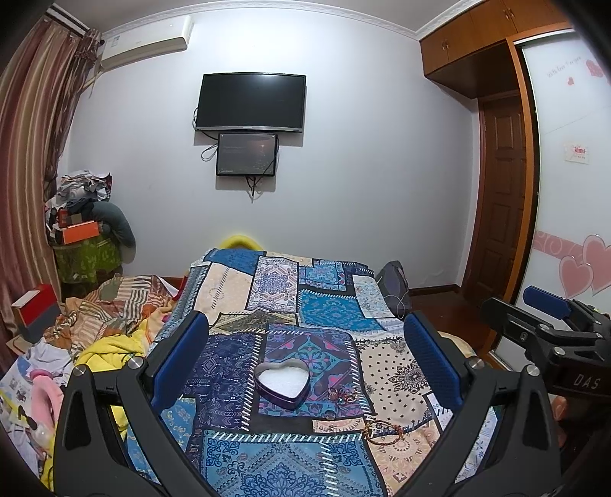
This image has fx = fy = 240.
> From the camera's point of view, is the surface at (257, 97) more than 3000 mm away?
No.
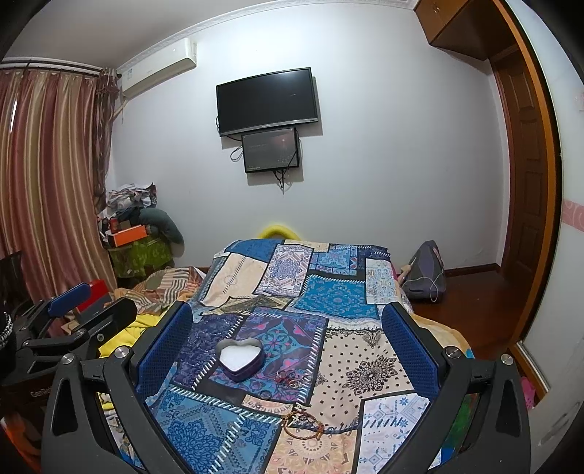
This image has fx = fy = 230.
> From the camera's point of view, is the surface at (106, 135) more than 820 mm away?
Yes.
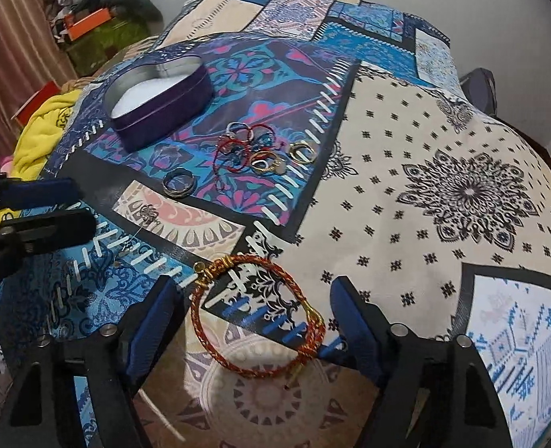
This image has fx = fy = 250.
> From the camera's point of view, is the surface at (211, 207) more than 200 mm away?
No.
